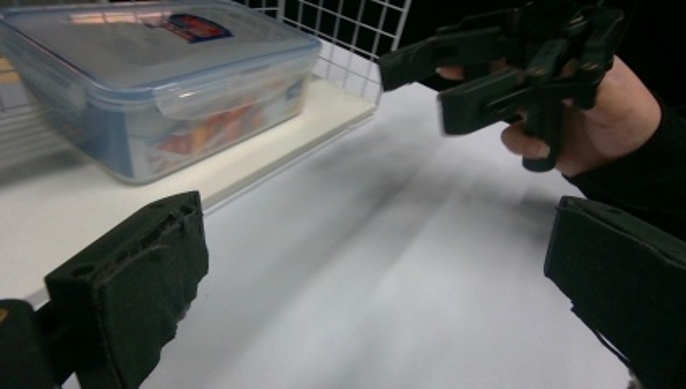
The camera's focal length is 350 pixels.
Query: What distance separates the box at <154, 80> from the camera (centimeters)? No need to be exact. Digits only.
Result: 20
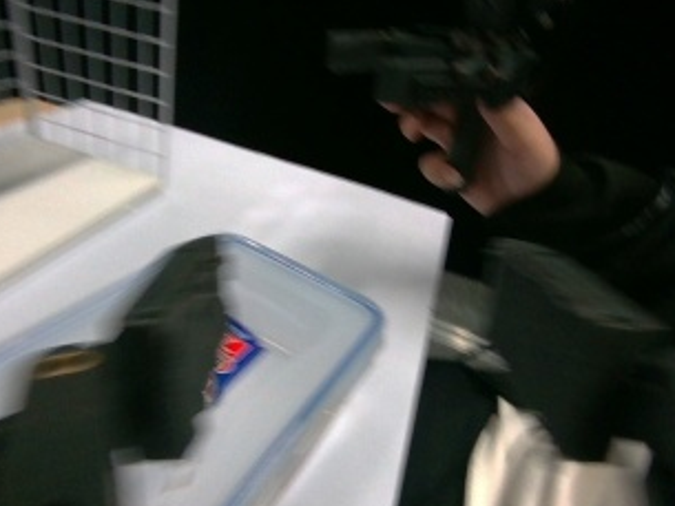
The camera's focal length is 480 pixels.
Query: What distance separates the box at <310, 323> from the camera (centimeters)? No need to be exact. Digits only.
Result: 35
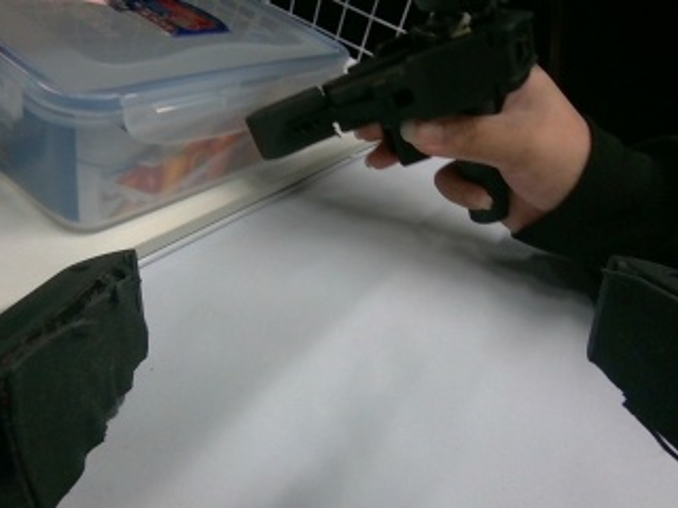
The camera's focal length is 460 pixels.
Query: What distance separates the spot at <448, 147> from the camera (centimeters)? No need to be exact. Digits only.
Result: 26
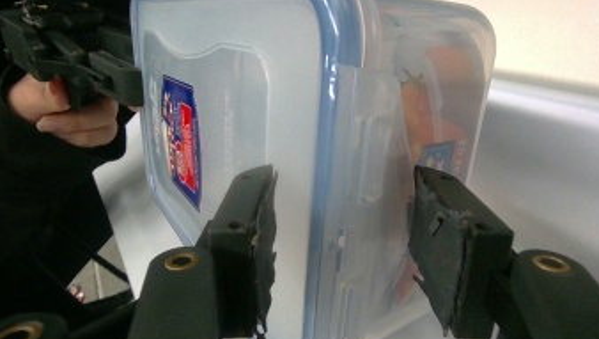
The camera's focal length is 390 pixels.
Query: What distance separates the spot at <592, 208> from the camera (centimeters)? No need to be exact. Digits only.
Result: 16
